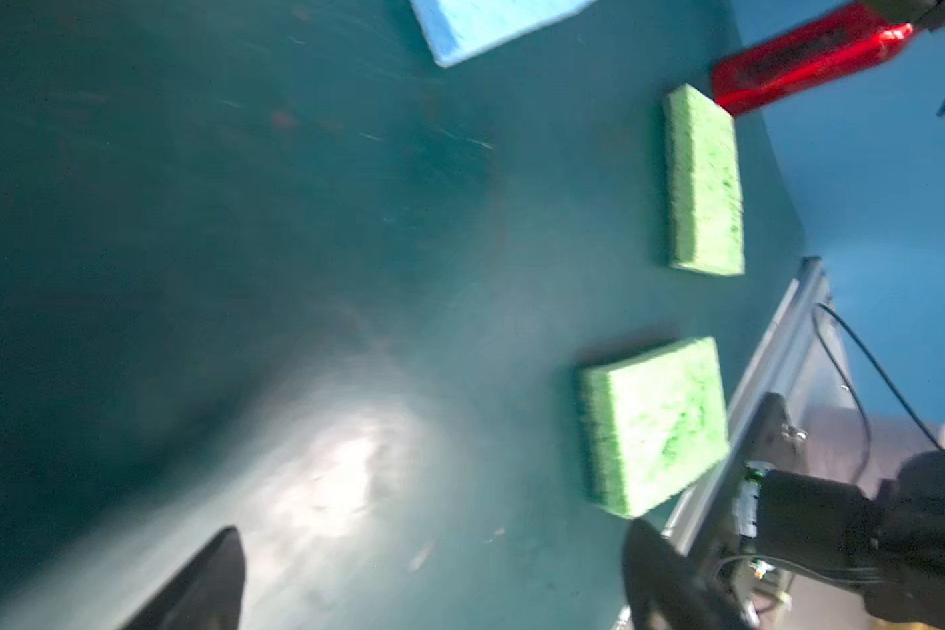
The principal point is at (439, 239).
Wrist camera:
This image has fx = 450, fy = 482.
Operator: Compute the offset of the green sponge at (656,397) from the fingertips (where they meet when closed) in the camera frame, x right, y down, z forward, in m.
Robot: (0.126, 0.006, 0.155)
